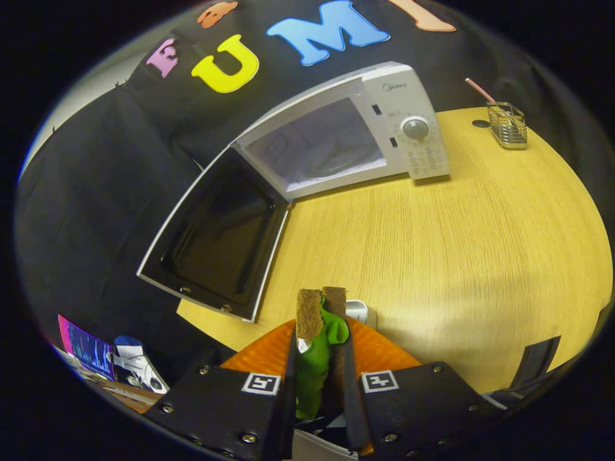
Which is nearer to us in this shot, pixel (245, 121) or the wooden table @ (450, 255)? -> the wooden table @ (450, 255)
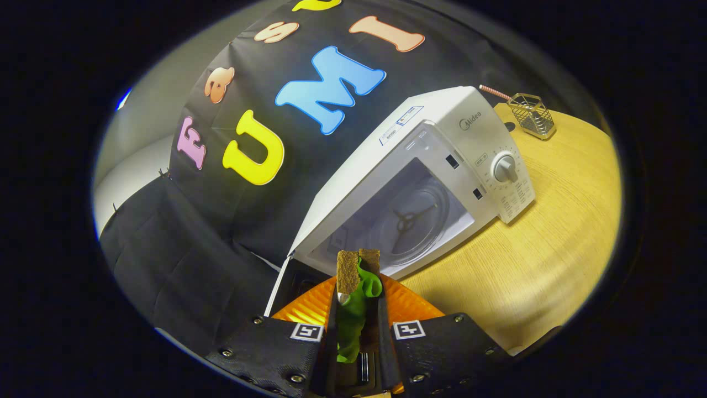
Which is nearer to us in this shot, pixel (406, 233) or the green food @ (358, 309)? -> the green food @ (358, 309)
